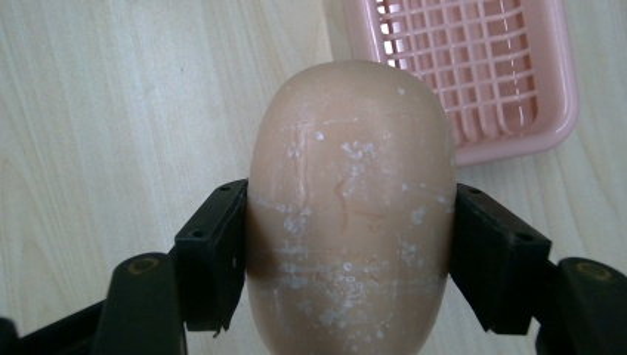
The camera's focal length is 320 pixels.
**Question:** What's the distance from my viewpoint to the pink soap dish near (509, 139) (centimeters)?
**Answer:** 14 centimeters.

**Question:** how far away is the spot at pixel (537, 159) from the camera in this shot
In centimeters, please.
**Answer:** 17 centimeters.

**Question:** Does the worktop near (132, 111) appear deeper in the image than the spot at pixel (578, 269)?
**Answer:** Yes.

**Question:** please estimate depth for the spot at pixel (232, 280)
In centimeters, please.
**Answer:** 8 centimeters.

**Question:** How far is the spot at pixel (544, 179) from me, looking through this camera (centimeters)?
**Answer:** 17 centimeters.

**Question:** Give me the depth of the spot at pixel (68, 253). In centimeters, please.
**Answer:** 17 centimeters.

**Question:** What's the distance from my viewpoint to the spot at pixel (355, 139) (centimeters)?
**Answer:** 7 centimeters.

